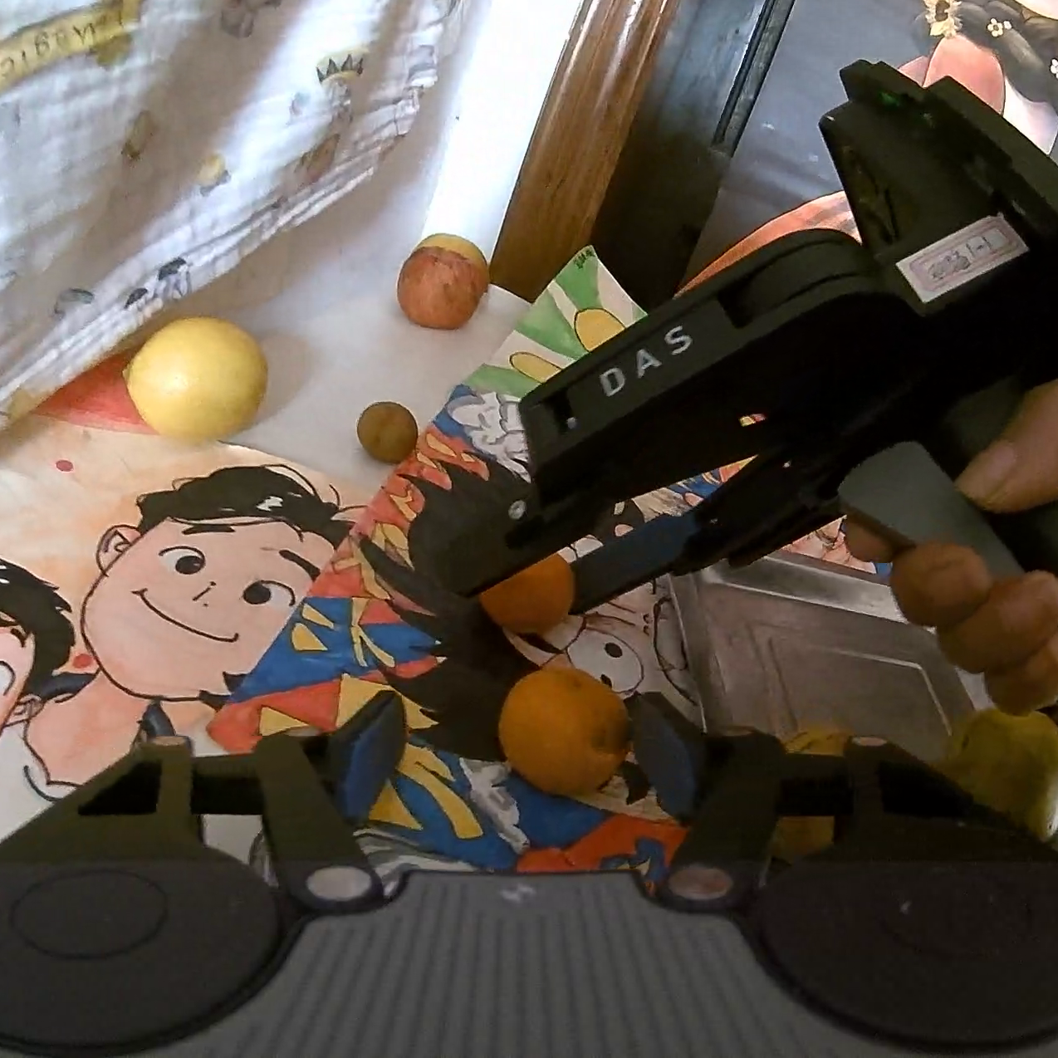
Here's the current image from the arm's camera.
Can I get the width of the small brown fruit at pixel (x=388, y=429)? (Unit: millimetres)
Approximately 29 mm
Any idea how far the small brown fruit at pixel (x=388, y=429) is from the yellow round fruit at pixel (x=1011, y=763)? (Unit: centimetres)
Approximately 29.5 cm
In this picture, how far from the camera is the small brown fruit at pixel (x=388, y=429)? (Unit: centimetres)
Approximately 26.2 cm
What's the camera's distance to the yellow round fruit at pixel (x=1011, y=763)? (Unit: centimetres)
Approximately 16.9 cm
